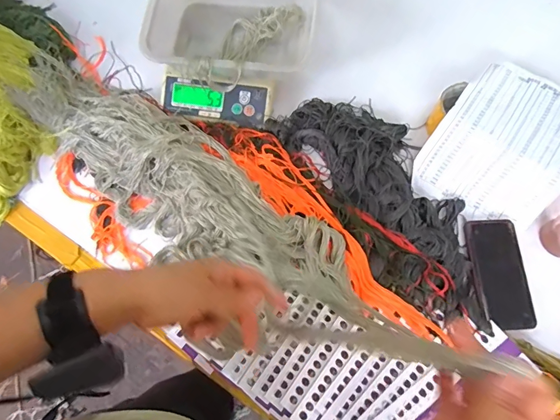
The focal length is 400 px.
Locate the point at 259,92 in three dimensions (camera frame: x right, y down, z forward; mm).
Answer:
(-35, -205, 686)

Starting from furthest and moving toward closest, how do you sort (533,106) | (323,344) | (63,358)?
1. (533,106)
2. (323,344)
3. (63,358)

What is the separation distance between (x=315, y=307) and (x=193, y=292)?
257 millimetres

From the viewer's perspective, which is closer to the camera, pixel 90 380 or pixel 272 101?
pixel 90 380

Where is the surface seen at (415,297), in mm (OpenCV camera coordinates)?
(200, 129, 603)

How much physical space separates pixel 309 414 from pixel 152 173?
1.411ft

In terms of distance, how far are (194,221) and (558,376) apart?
0.57m

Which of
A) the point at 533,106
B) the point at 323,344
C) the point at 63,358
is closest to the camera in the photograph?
the point at 63,358

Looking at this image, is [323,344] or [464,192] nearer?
[323,344]

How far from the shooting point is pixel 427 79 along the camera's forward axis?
0.75m

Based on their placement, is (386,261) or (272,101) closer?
(386,261)

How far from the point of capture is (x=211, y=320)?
0.40 meters

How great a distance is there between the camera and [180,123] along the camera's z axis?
2.245 ft

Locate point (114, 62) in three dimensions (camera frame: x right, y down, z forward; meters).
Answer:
(-0.328, -0.294, 0.779)

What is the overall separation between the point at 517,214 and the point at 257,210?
1.389 ft

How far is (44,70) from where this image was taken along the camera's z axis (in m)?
0.71

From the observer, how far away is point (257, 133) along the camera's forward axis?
68.2 cm

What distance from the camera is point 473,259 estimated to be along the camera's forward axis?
63.8 centimetres

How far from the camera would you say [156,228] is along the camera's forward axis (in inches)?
26.94

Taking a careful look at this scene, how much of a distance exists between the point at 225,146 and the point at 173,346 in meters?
0.33

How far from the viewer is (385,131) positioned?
674mm

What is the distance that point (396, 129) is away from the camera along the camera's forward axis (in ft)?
2.20

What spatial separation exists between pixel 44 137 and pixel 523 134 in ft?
2.66
